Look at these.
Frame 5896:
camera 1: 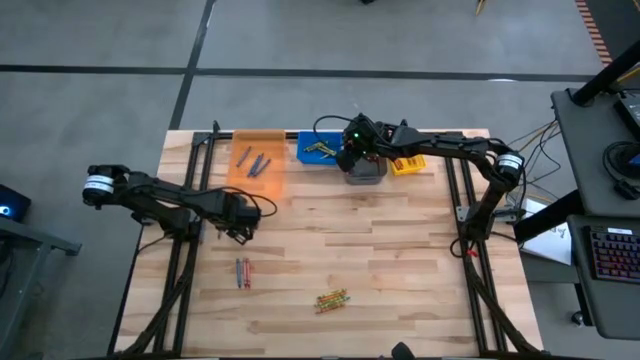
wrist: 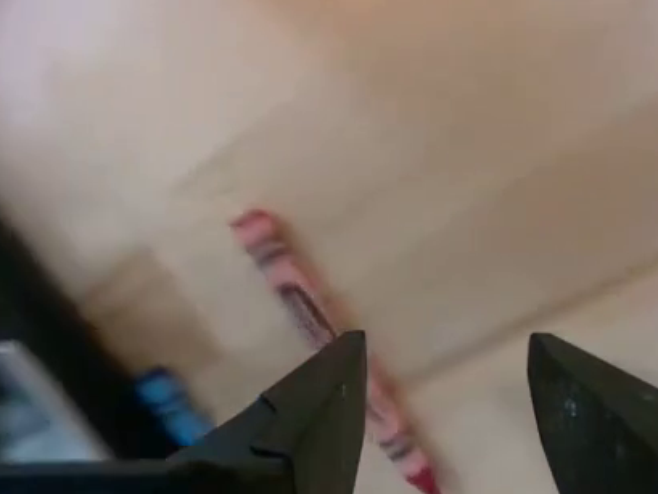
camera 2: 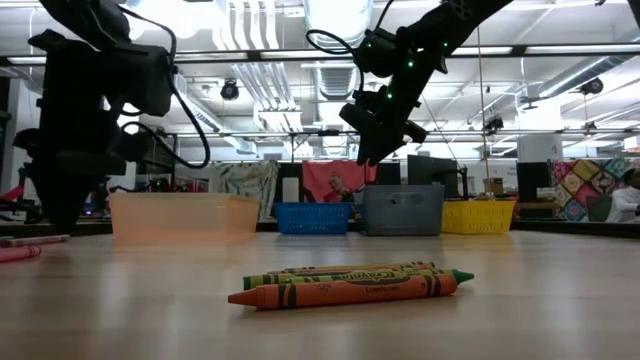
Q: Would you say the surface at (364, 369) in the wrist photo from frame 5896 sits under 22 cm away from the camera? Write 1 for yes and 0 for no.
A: 1
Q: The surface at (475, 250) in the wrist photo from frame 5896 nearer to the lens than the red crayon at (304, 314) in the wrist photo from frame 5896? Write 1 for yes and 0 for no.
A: 1
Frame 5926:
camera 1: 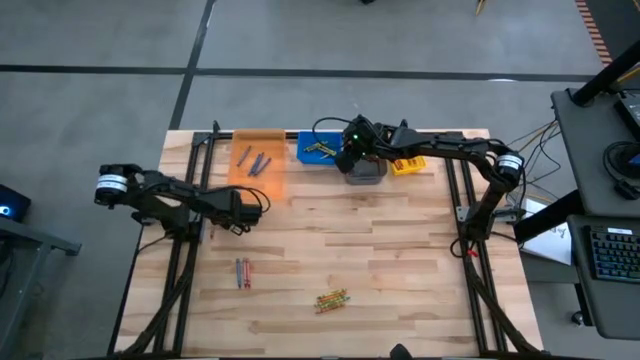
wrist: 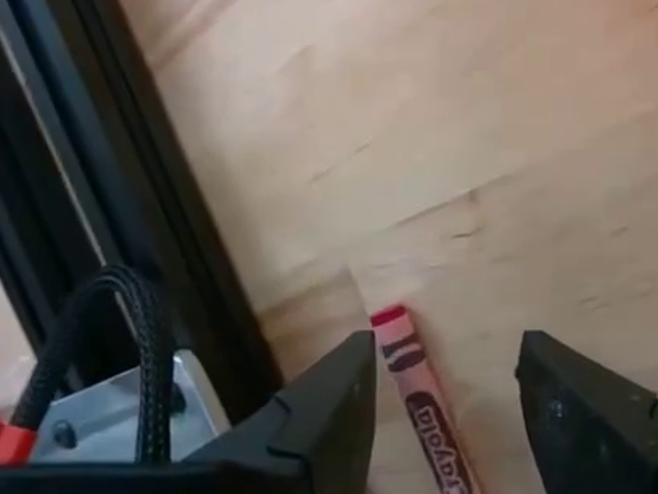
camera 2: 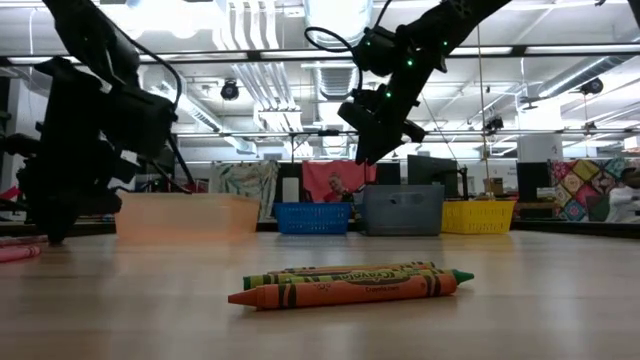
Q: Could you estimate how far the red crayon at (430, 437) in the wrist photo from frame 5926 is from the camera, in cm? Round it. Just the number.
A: 11
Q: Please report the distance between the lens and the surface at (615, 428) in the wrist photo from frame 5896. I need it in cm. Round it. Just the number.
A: 7
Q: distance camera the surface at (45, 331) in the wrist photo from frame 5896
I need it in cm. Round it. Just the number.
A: 15
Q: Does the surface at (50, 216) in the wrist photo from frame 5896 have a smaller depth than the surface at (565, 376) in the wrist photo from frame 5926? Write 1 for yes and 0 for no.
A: 0
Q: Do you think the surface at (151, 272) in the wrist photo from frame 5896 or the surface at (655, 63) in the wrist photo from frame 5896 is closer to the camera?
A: surface at (655, 63) in the wrist photo from frame 5896
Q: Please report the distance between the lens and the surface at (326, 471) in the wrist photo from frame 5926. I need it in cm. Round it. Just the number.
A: 6
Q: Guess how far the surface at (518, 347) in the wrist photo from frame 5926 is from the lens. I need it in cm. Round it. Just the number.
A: 10
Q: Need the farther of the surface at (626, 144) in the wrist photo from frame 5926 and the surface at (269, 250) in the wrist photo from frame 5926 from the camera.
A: surface at (269, 250) in the wrist photo from frame 5926
